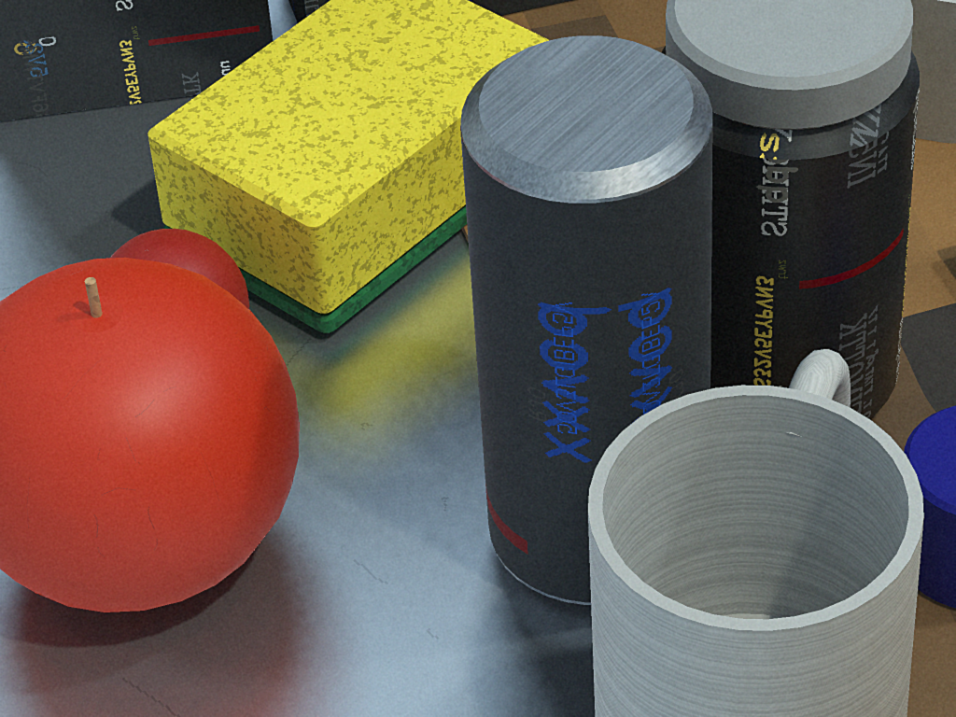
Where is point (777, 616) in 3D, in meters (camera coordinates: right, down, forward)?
(0.070, 0.060, 0.669)

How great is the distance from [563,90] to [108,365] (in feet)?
0.397

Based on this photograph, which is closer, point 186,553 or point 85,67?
point 186,553

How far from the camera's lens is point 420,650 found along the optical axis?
676 millimetres

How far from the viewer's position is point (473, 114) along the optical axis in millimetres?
604

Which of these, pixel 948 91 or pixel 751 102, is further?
pixel 948 91

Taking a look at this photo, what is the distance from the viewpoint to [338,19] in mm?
782

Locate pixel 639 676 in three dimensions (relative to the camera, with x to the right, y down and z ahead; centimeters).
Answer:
(3.4, 6.6, 60.0)

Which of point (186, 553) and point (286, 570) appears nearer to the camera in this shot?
point (186, 553)

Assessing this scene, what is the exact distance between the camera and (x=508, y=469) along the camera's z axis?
656 millimetres

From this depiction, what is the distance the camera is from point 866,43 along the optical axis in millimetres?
638

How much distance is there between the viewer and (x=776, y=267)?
0.664 m

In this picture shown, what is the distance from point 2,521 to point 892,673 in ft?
0.660

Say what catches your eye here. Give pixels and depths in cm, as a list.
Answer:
- jar (806, 182): 64.6 cm
- mug (755, 548): 65.4 cm

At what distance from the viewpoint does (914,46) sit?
2.540 feet

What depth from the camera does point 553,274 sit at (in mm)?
603

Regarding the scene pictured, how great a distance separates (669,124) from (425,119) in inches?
6.41

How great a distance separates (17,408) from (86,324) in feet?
0.081
